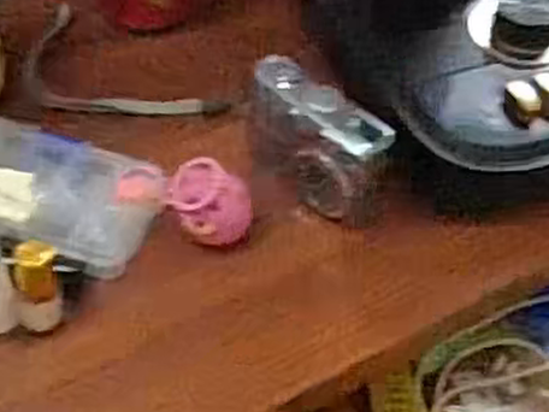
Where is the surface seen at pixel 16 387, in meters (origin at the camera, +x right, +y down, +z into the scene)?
(-0.125, 0.088, 0.443)

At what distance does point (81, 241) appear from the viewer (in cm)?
46.9

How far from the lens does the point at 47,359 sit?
453mm

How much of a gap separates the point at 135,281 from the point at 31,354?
0.06 m

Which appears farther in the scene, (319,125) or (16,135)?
(16,135)

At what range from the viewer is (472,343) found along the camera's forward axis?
58.1 centimetres

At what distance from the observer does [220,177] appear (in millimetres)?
465

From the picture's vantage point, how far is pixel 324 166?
473mm

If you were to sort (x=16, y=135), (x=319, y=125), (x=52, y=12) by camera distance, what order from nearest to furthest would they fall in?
(x=319, y=125) < (x=16, y=135) < (x=52, y=12)

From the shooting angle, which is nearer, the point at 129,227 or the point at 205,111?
the point at 129,227

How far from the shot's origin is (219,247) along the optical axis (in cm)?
49.0

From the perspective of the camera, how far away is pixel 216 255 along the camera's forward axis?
48.7 cm

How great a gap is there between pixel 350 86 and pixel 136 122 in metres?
0.14

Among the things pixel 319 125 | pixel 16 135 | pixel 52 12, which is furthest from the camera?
pixel 52 12

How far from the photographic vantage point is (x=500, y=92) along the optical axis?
493mm

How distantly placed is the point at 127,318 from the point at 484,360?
0.791 feet

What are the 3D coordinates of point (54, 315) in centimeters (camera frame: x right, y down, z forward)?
(-10.9, 5.4, 45.4)

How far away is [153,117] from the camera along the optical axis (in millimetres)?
542

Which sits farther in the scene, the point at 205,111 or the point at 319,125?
the point at 205,111

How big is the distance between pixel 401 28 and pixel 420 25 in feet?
0.04

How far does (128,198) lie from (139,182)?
1.1 cm

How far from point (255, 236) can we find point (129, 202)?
6.9cm

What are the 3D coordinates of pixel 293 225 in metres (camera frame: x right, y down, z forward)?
(0.010, 0.011, 0.492)
